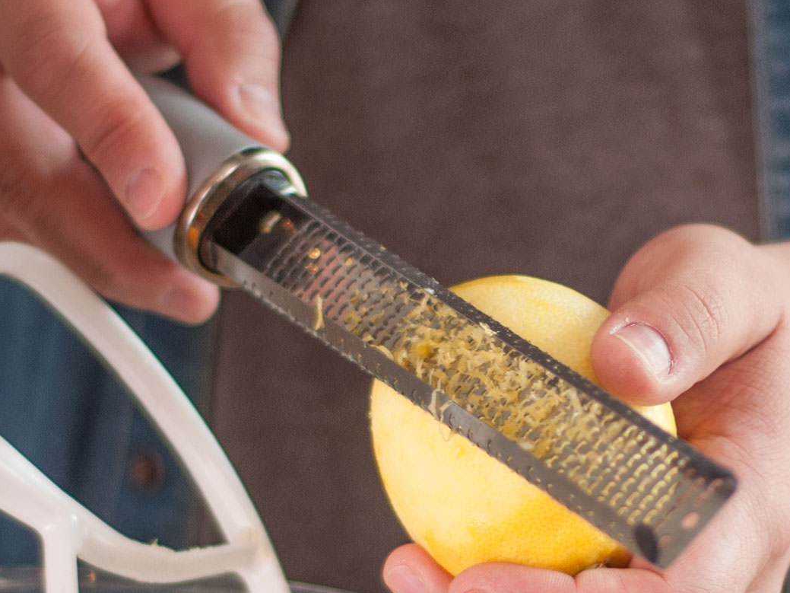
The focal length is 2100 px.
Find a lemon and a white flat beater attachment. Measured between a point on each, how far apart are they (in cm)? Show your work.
Lemon: at (478, 483), depth ≈ 45.6 cm
White flat beater attachment: at (9, 483), depth ≈ 48.4 cm
Offset in the image plane ≈ 10.7 cm
Depth offset = 48.4 - 45.6 = 2.8 cm
Straight-line distance = √(offset in the image plane² + depth offset²) = √(10.7² + 2.8²) = 11.1 cm
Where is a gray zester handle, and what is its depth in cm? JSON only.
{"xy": [207, 170], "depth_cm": 48.9}
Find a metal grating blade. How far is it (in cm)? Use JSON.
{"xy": [470, 372], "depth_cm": 42.2}
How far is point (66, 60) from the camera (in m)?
0.52
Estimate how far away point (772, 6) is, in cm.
66.6
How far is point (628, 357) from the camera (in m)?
0.43
